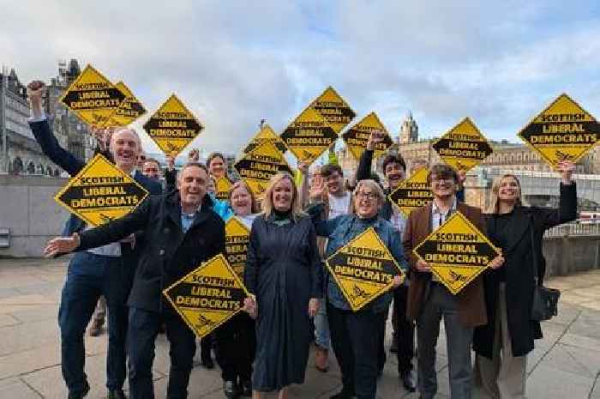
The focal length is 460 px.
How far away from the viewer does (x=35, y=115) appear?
3746mm

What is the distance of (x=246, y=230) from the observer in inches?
170

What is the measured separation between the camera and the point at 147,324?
10.9 ft

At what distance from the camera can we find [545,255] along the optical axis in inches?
494

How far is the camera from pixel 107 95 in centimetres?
602

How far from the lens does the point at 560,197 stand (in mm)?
3975

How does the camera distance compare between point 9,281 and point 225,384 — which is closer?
point 225,384

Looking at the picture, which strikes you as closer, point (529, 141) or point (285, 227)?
point (285, 227)

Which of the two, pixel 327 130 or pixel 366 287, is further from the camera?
pixel 327 130

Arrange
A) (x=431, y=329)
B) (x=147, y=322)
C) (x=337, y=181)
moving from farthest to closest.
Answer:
1. (x=337, y=181)
2. (x=431, y=329)
3. (x=147, y=322)

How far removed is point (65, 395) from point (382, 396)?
290 centimetres

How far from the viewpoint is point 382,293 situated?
12.6ft

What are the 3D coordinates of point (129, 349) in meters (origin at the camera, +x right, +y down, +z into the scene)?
(-1.25, 1.10, 3.34)

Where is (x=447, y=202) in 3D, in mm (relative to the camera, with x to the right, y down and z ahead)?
(1303, 30, 4016)

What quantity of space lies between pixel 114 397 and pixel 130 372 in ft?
2.74

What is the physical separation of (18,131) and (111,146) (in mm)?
62772

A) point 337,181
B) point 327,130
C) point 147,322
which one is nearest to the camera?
point 147,322

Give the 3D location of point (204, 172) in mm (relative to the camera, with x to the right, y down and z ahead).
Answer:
(-744, -207, 3545)

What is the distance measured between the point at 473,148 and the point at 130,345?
4.57m

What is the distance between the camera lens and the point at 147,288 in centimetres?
332

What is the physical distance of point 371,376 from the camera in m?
3.80

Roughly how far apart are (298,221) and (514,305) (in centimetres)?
205

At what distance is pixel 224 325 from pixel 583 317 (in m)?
6.97
